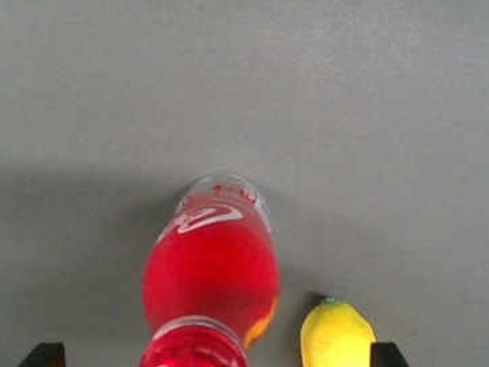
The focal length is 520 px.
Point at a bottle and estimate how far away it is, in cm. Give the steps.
Pixel: (212, 276)
Edge pixels: (144, 308), (270, 318)
Size in the image = √((270 − 144)² + (318 − 308)²) = 126 px
Actual size ≈ 3.9 cm
Distance from the camera = focal length × actual size / size in the image = 520 × 3.9 / 126 = 16.1 cm
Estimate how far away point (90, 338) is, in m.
0.30
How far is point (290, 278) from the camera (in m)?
0.30
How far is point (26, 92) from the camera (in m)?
0.28
